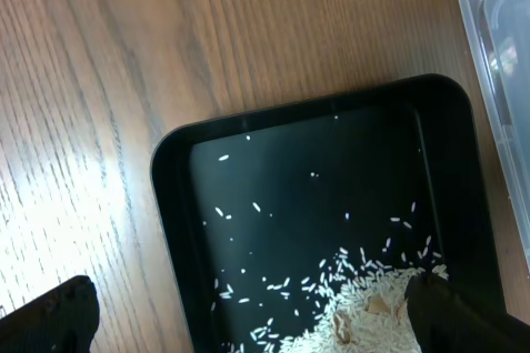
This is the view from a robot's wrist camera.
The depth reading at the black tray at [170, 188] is 22.1 centimeters.
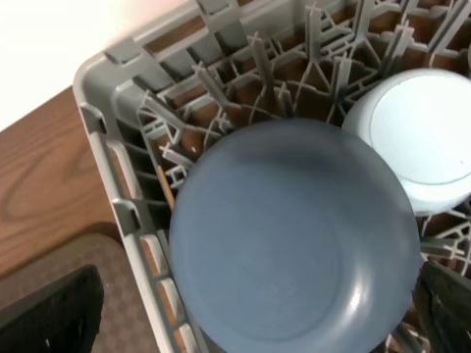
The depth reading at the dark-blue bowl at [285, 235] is 21.0 centimeters.
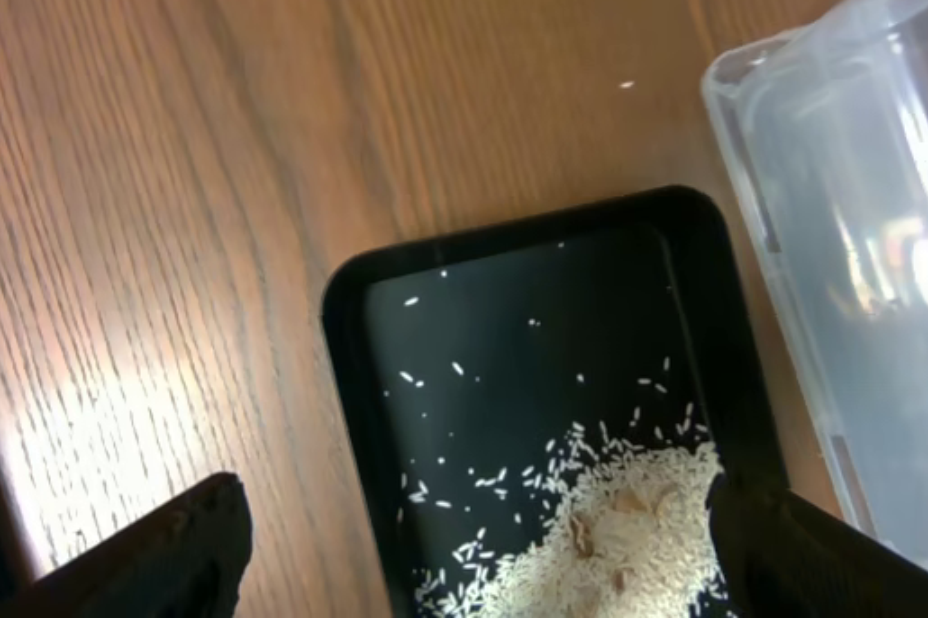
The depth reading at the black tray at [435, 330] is 28.1 centimeters.
